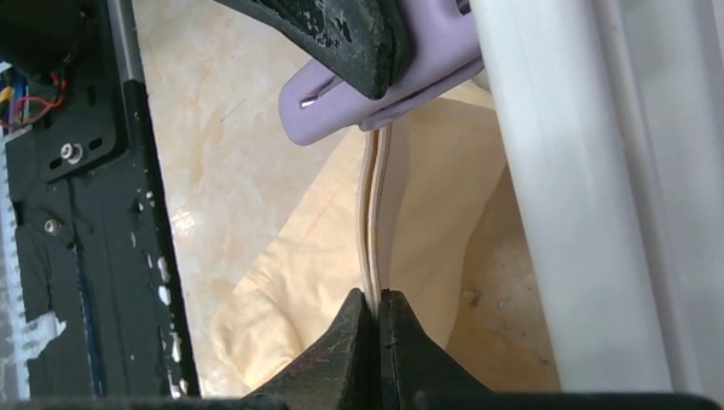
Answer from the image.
### Where along the depth axis is pixel 294,4, counting from the camera in millimeters? A rough figure will do. Leave out the unit.
86

### How far is pixel 47,116 away from pixel 597,201 in millimeters? A rough figure will do. Leave out the unit.
392

### Estimate how far pixel 654,311 lies from pixel 569,88 in the physical scene. Give it in millimeters. A rough figure will do. Leave out the unit.
33

### i need the depth for pixel 569,88
Give it in millimeters. A rough figure will do. Leave out the unit.
63

### By how much does the camera's distance to pixel 47,116 exceed its distance to pixel 597,201 in millimeters? A rough figure will do. Leave out the unit.
303

### Along the viewing direction, how far away is pixel 206,97 in millimeters? A rough figure will do. Leave out the unit.
330

### In this picture, how far from the camera is pixel 654,311 in millimeters? A rough figure will do. Leave out the unit.
69

### How far does the camera sit from pixel 138,354 in millimeters? A rough figure will do. Leave out the unit.
313

